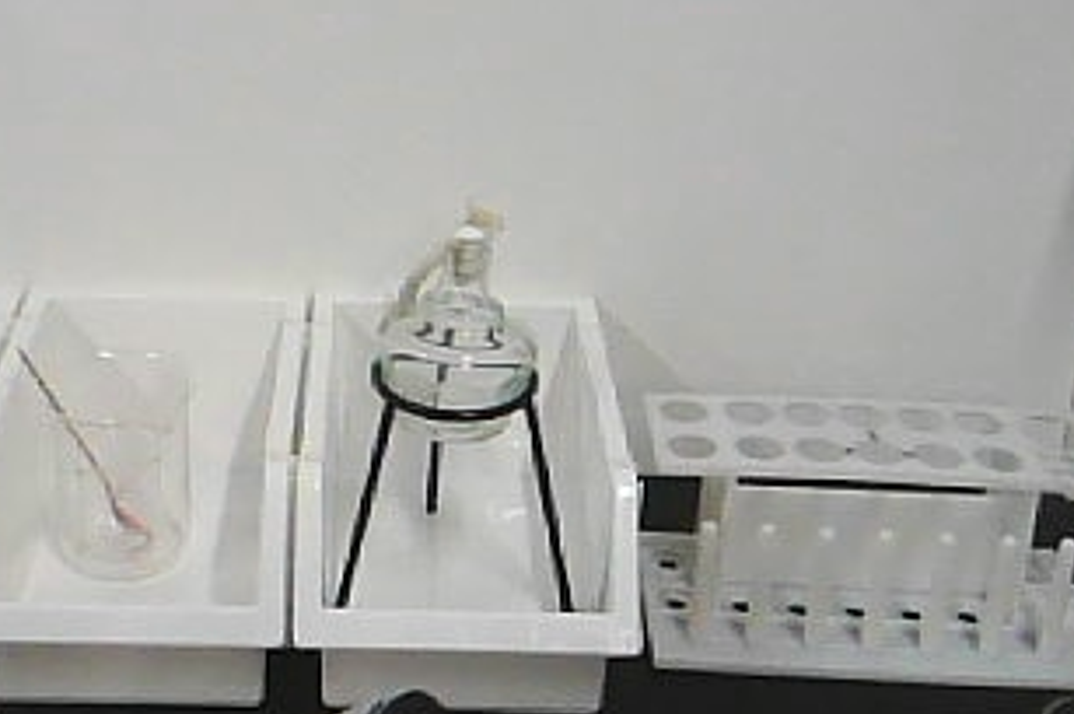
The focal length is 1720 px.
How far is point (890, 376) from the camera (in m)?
0.96
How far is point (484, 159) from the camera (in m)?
0.92
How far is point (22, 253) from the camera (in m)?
0.94
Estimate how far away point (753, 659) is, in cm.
83.3
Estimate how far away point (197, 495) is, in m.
0.95
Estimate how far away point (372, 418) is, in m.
0.97
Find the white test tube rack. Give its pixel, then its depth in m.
(855, 537), 0.867 m
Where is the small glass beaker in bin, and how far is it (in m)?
(127, 418), 0.964 m
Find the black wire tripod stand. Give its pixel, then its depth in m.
(526, 407), 0.959 m
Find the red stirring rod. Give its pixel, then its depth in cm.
(134, 523), 92.2 cm
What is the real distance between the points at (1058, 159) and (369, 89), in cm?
36.7
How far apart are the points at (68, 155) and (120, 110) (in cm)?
3.9
